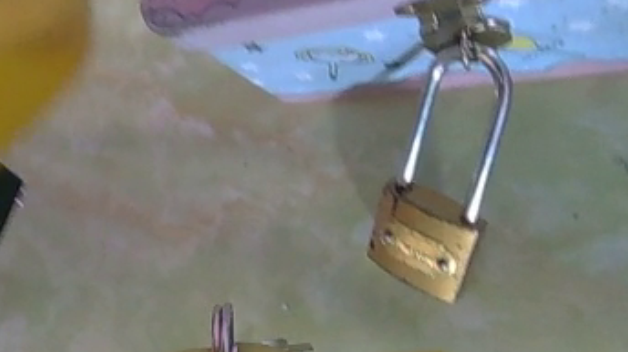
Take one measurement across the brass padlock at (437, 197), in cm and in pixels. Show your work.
Real size ~ 7.1 cm
Endpoints: (407, 281), (492, 52)
Apparent size = sqrt((492 - 407)**2 + (281 - 52)**2) = 244 px
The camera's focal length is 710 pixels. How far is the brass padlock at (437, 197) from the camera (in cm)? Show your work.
Distance from the camera = focal length * real size / apparent size = 710 * 7.1 / 244 = 20.7 cm
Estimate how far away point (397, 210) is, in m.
0.206
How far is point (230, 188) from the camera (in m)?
0.265
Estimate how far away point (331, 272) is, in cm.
23.4
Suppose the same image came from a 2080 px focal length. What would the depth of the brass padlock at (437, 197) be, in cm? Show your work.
Distance from the camera = focal length * real size / apparent size = 2080 * 7.1 / 244 = 60.5 cm
